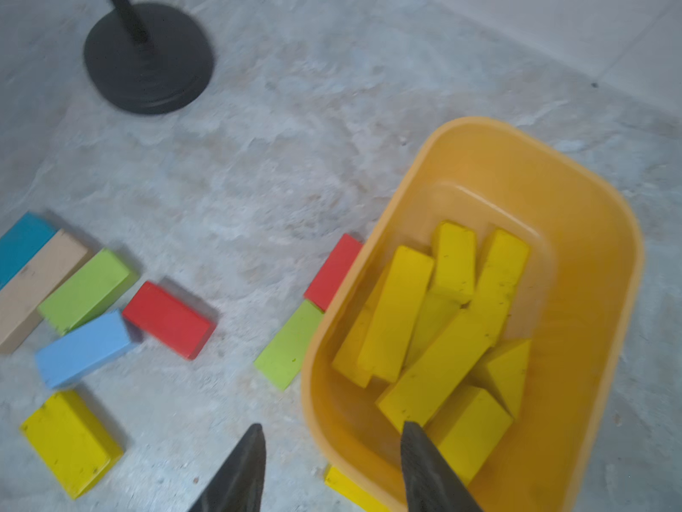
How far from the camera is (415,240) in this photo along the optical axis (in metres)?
0.258

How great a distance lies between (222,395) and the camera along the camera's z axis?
0.693 feet

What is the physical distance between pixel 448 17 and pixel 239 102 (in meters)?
0.254

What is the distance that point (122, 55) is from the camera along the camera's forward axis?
27.8cm

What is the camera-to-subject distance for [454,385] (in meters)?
0.198

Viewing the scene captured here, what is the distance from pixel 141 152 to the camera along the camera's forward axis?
268 mm

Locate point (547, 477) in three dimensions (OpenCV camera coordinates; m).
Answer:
(0.120, 0.120, 0.164)

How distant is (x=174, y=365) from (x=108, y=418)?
5.5 cm

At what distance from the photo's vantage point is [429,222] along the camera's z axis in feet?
0.866

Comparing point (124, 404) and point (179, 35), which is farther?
point (179, 35)

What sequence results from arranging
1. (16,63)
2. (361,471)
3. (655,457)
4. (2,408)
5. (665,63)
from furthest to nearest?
(665,63) → (16,63) → (655,457) → (2,408) → (361,471)

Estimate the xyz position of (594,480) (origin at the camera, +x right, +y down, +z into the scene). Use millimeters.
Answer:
(195, 161, 218)

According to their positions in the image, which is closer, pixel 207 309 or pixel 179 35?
pixel 207 309

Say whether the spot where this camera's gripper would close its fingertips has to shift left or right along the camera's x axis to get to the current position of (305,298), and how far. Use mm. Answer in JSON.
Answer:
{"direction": "left", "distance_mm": 26}

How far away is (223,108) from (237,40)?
0.083m

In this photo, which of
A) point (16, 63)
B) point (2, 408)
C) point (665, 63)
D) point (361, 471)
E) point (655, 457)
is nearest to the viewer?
point (361, 471)

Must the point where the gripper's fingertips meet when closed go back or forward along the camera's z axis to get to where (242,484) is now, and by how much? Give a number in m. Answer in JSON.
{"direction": "back", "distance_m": 0.026}

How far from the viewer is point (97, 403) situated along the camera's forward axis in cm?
20.3

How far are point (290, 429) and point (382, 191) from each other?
0.671 ft

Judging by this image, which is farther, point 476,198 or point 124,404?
point 476,198

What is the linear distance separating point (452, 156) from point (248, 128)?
0.633 feet

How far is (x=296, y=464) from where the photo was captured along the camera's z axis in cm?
20.3

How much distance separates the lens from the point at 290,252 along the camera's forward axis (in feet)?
0.822

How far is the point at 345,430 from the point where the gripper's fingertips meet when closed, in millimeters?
124

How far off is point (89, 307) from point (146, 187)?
10.7cm

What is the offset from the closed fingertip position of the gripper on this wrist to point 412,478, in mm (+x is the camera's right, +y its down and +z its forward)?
(22, 3, -15)

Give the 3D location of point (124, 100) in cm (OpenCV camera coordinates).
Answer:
(-20.1, -13.4, 26.8)
